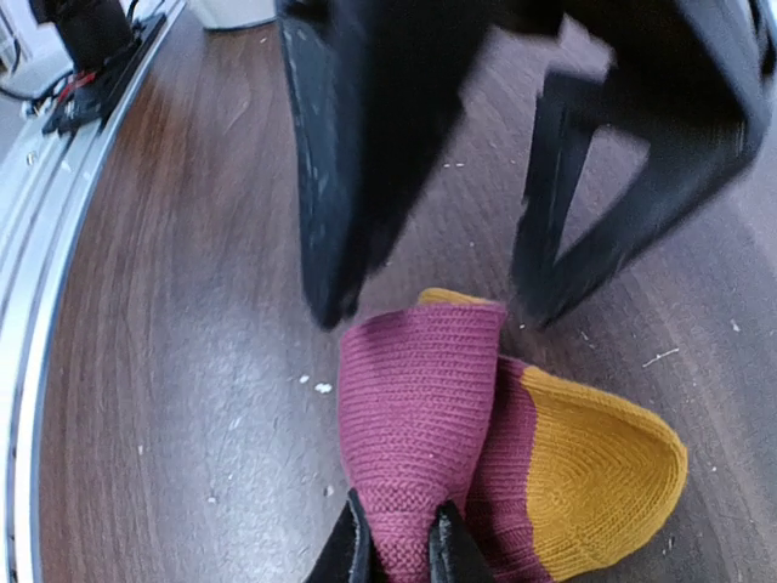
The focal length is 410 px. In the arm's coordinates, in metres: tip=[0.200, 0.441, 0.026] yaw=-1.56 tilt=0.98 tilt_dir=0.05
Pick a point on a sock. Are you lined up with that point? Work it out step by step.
Sock: at (419, 364)
Where the gripper would land if lowered vertically: (405, 511)
Gap right in the picture ≈ 0.006 m
Gap up in the picture ≈ 0.032 m
Picture right, in the arm's axes = (cos(yaw), sin(yaw)) = (cos(-1.56), sin(-1.56)) = (0.011, -1.000)
Picture up, in the arm's axes = (-sin(yaw), cos(yaw)) = (1.000, 0.011)
Move = gap right × picture right + gap up × picture up = 0.006 × (0.011, -1.000) + 0.032 × (1.000, 0.011) = (0.032, -0.006) m
Goal = tip + move = (0.200, 0.441) + (0.032, -0.006) = (0.232, 0.435) m
Length of the move = √(0.032² + (-0.006)²) = 0.033 m
Lined up (within 0.02 m)? 0.033 ≥ 0.02, so no
